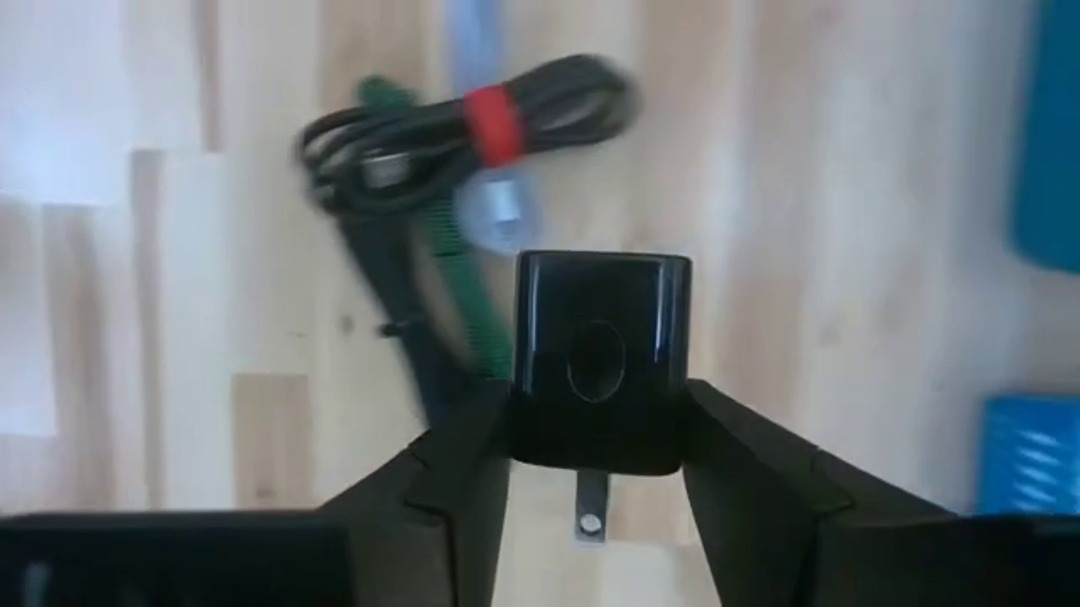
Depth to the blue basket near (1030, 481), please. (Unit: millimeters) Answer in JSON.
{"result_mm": 221}
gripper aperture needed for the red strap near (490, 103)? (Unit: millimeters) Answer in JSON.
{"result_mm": 17}
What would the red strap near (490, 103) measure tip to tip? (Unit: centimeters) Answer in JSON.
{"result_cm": 2.7}
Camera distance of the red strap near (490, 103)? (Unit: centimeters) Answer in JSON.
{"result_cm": 19.4}
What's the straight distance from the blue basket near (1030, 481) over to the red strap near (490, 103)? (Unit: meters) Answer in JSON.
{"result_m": 0.262}
